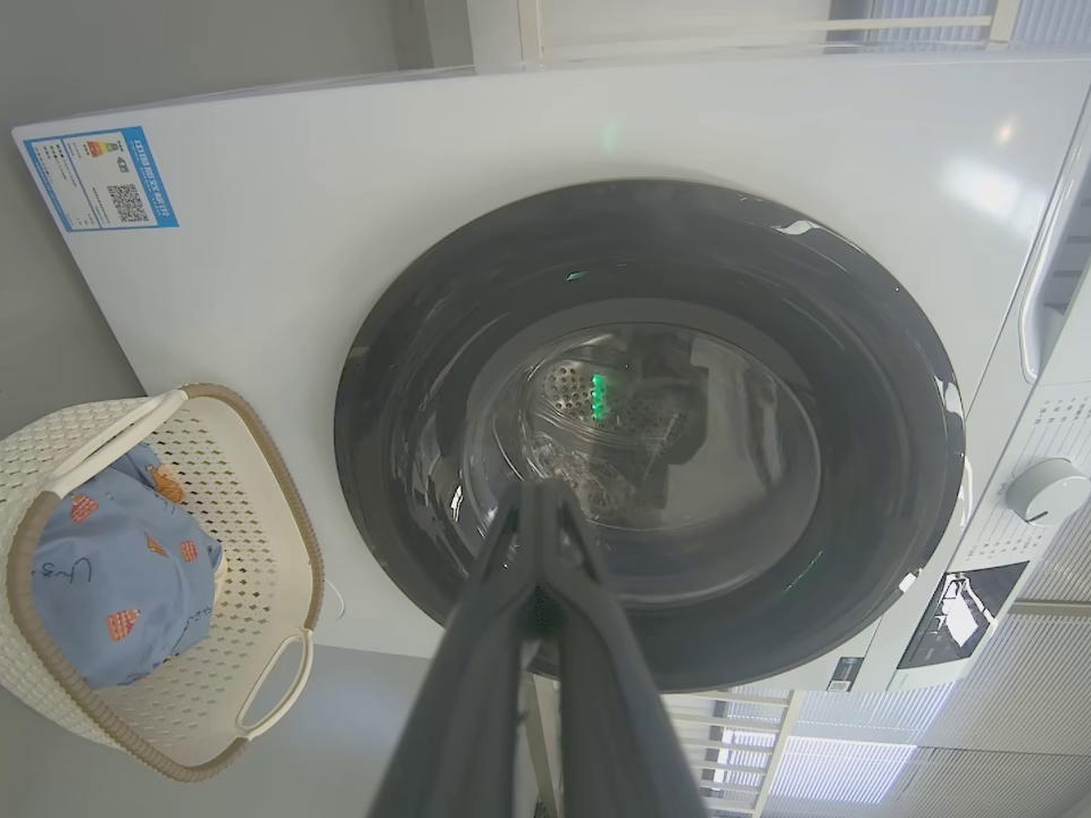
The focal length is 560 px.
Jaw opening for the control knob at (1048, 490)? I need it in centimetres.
4.9

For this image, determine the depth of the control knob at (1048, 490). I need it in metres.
0.387

